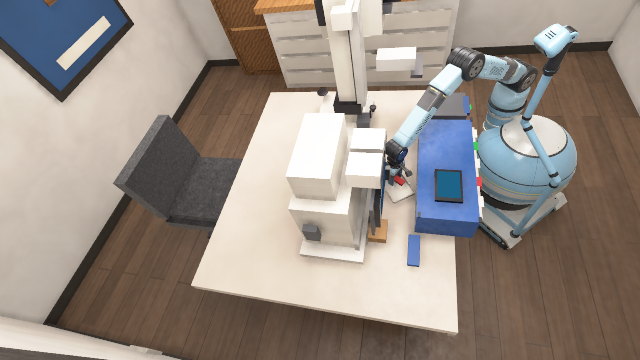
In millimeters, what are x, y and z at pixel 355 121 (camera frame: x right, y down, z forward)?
(203, -335, 1757)

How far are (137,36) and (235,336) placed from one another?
2.793m

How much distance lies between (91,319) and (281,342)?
1509 mm

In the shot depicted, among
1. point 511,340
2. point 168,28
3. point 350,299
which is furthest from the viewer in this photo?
point 168,28

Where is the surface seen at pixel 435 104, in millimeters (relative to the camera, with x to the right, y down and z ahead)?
(472, -309, 1256)

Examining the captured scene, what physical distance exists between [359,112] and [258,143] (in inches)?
25.86

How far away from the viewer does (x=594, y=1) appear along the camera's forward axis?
2580 mm

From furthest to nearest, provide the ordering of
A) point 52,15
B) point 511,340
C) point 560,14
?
1. point 560,14
2. point 52,15
3. point 511,340

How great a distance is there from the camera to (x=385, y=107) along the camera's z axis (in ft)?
6.139

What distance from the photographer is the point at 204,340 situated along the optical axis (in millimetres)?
2073

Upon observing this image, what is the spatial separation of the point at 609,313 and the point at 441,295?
4.284 feet

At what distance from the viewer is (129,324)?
2234 mm

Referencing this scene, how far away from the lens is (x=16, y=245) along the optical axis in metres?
2.081

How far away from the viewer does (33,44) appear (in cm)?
207.8

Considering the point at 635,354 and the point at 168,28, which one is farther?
the point at 168,28

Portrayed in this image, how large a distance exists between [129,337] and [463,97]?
2702 mm

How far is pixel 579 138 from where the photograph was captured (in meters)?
2.408

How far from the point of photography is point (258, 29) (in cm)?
320.5

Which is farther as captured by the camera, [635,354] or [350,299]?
[635,354]

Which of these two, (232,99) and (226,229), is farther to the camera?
(232,99)

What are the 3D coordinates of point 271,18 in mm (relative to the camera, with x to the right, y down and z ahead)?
(-441, -1470, 2796)

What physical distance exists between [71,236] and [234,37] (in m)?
2.428

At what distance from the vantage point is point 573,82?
8.968 feet
